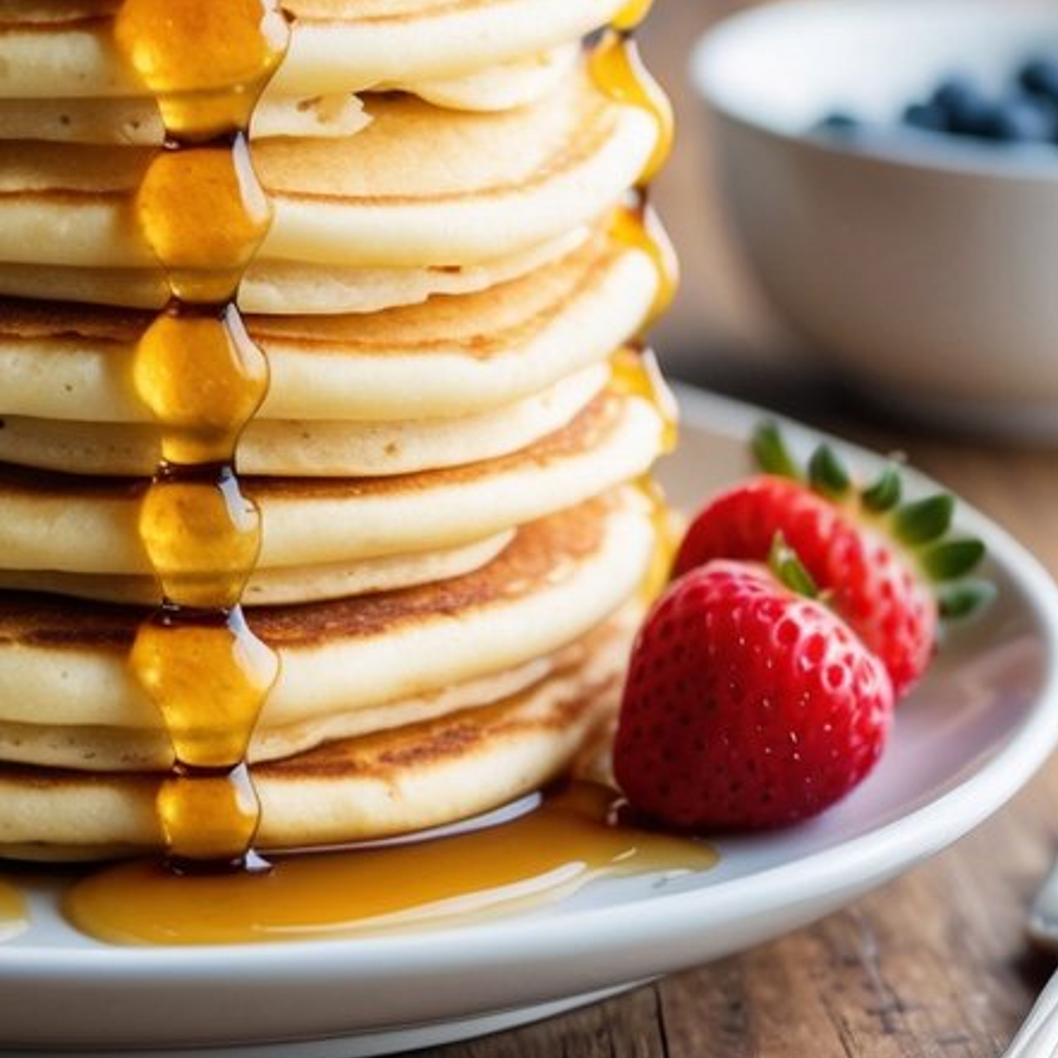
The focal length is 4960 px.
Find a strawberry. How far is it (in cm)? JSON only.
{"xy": [848, 546], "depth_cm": 54.2}
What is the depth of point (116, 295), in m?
0.50
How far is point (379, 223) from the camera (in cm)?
49.8
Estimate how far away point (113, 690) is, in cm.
49.2
